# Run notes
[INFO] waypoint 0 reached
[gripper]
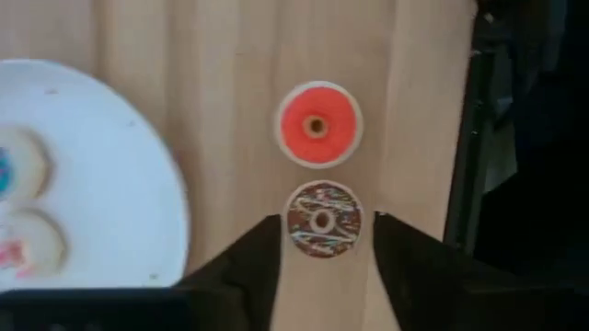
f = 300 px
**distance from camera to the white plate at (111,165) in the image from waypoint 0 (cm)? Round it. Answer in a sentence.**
I'd estimate 18 cm.

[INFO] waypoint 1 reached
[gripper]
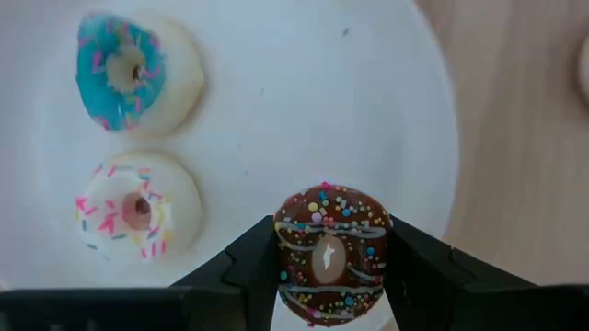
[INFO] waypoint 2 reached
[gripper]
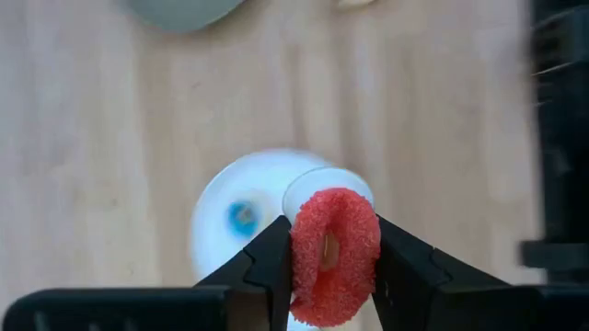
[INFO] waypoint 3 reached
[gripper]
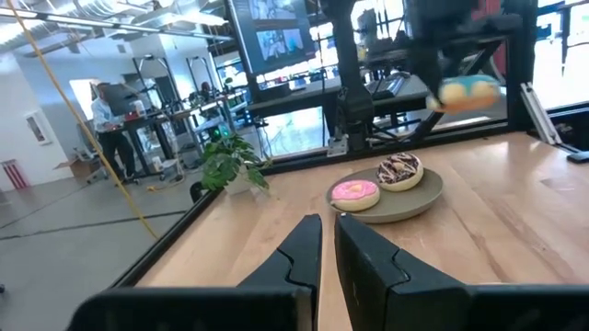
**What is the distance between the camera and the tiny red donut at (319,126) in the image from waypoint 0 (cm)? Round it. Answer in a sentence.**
I'd say 17 cm.

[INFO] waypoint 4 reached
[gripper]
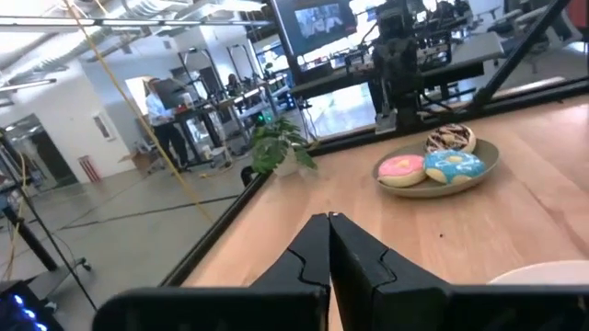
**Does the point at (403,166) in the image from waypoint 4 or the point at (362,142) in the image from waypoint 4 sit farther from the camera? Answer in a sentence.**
The point at (362,142) in the image from waypoint 4 is farther.

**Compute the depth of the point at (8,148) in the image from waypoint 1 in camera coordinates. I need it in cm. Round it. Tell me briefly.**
Approximately 13 cm.

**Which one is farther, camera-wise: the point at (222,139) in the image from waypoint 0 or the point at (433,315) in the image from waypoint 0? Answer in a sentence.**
The point at (222,139) in the image from waypoint 0, it's more distant.

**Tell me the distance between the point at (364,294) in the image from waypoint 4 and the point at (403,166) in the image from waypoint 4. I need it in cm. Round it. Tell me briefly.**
Best guess: 46 cm.

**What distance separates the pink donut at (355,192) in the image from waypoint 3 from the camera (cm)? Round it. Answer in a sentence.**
I'd say 50 cm.

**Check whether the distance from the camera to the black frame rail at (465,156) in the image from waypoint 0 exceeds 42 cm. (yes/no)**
No.

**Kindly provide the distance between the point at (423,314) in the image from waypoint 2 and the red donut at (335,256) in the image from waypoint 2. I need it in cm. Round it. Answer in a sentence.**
The distance is about 3 cm.

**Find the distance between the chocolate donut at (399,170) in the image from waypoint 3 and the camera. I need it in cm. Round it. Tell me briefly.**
Somewhere near 53 cm.

